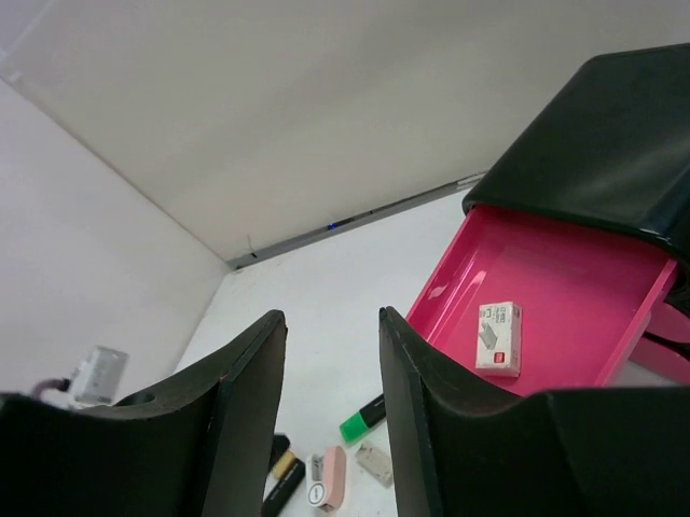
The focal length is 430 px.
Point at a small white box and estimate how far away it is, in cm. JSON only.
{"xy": [499, 336], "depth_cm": 32.6}
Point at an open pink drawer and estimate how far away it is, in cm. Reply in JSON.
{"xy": [561, 281], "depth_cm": 32.7}
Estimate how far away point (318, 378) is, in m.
0.60
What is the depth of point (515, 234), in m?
0.37
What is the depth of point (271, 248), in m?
0.99
